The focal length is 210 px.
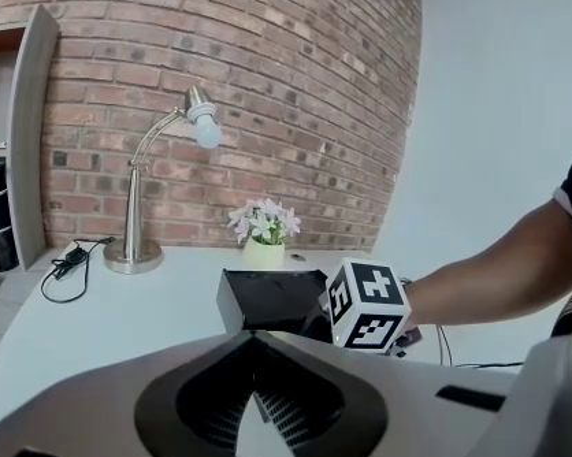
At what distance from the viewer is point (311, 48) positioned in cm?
57.4

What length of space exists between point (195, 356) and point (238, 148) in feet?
1.96

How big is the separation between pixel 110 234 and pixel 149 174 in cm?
21.3

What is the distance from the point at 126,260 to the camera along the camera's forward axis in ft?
1.29

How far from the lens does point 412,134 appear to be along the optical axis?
3.153ft

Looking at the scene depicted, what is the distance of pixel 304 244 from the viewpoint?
2.797ft

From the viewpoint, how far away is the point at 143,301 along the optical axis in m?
0.33

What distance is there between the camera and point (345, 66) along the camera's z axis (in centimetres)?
66.0

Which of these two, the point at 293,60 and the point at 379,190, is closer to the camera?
the point at 293,60

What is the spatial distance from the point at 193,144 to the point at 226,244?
333mm

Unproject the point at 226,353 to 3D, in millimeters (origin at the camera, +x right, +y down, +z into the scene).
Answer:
(-22, 49, 70)

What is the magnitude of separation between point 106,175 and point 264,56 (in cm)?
56.6

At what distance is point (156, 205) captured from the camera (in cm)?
51.0

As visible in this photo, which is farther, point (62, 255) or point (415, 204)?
point (415, 204)

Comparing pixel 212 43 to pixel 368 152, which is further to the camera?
pixel 368 152

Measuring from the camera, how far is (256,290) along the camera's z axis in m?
0.37

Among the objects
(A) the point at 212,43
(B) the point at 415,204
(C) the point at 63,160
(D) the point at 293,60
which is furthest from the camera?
(B) the point at 415,204

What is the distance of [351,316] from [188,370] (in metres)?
0.17

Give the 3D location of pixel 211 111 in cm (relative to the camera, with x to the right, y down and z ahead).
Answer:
(-13.2, -22.1, 34.0)

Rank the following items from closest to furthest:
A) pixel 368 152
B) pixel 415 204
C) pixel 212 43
1. pixel 212 43
2. pixel 368 152
3. pixel 415 204

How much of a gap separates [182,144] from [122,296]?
410 mm

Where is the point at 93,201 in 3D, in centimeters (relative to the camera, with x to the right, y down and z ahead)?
(-50.9, -7.7, 41.0)

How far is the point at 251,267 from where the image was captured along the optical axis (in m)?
0.59
